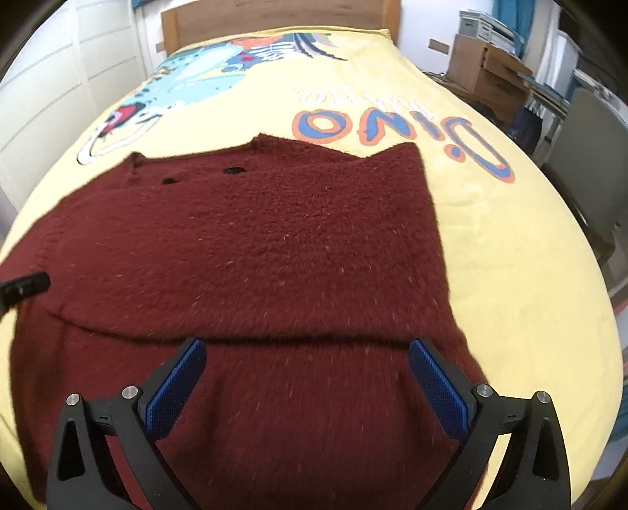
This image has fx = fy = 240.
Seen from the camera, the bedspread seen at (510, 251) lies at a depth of 179 millimetres.
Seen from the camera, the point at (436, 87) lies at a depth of 555 millimetres.
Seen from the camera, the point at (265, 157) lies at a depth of 225 millimetres.
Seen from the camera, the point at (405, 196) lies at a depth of 178 millimetres.
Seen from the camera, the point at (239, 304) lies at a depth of 146 millimetres.
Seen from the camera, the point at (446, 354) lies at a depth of 125 millimetres.
